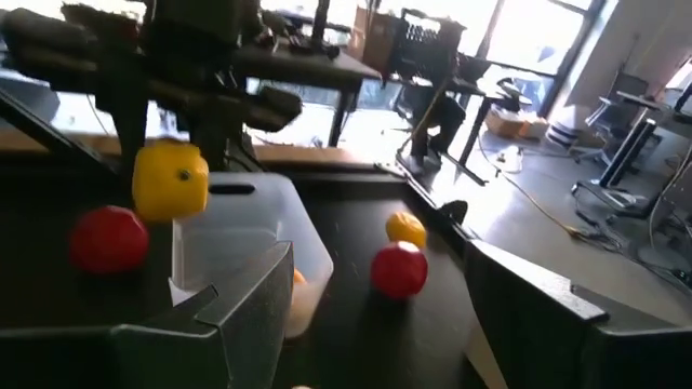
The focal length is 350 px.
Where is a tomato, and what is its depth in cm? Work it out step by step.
Location: (109, 238)
Edge pixels: (109, 206), (109, 272)
Span in the image = 272 − 206 = 66 px
True span ≈ 6.5 cm
Depth = focal length × true span / span in the image = 350 × 6.5 / 66 = 34.5 cm
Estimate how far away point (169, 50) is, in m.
0.237
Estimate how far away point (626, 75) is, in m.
4.202
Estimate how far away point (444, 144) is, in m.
3.249
